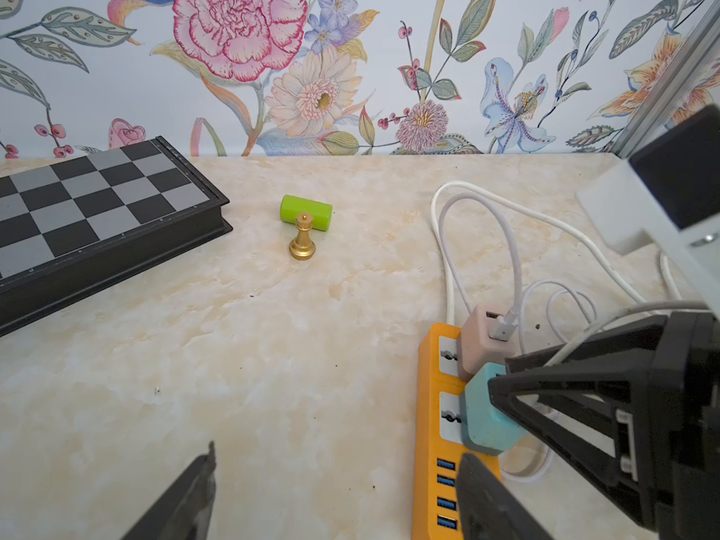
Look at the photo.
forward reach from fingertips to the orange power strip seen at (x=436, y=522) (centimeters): 5.5
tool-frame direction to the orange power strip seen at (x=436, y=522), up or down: down
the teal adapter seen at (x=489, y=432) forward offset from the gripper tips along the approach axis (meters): 0.083
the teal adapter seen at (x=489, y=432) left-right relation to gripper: right
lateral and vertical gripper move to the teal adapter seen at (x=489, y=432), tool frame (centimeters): 9.4 to the right and 8.1 down
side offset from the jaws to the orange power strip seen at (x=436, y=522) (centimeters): 5.9 to the right
